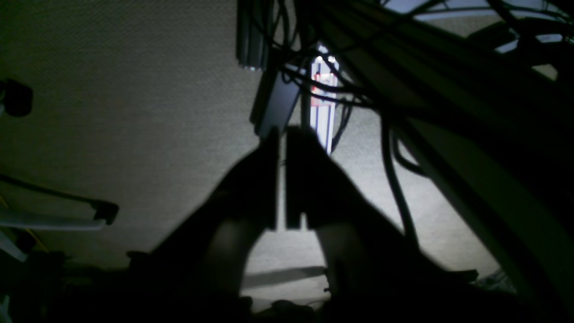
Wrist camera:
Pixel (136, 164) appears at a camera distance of 29.0 inches.
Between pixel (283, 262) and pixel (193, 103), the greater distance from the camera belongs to pixel (283, 262).
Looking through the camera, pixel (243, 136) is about 27.7 inches away.
